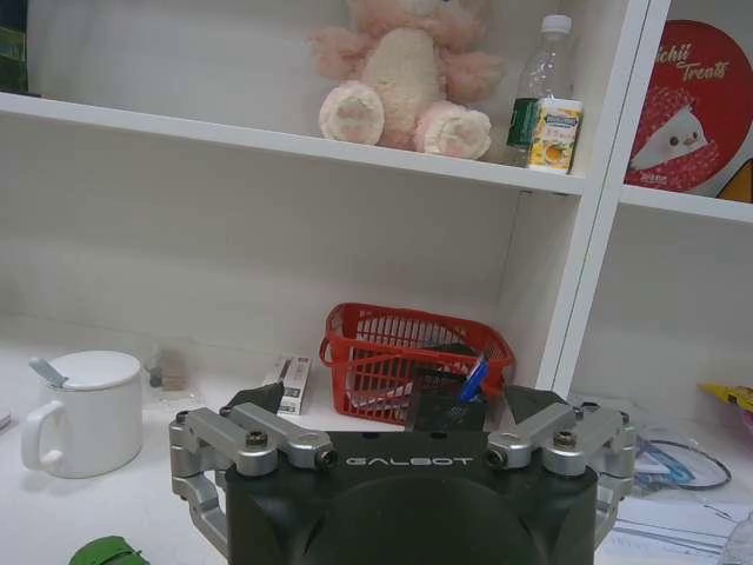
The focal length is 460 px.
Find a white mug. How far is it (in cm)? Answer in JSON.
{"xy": [85, 429], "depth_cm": 42.4}
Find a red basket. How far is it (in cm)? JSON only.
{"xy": [380, 346], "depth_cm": 56.8}
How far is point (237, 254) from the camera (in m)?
0.745
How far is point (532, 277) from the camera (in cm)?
58.8
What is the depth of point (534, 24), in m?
0.642
